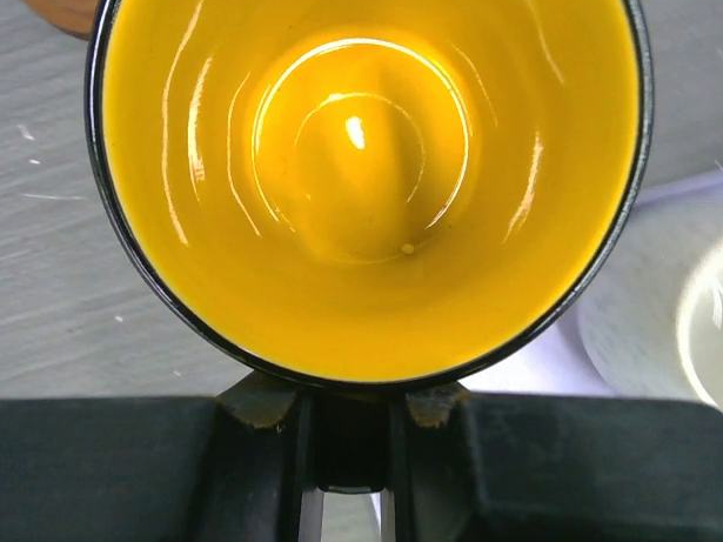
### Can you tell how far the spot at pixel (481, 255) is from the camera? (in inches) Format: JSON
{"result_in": 4.3}

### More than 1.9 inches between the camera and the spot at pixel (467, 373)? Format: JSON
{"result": true}

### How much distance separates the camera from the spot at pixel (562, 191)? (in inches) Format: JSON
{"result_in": 3.7}

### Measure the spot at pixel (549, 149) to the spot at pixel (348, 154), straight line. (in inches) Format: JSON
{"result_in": 2.2}

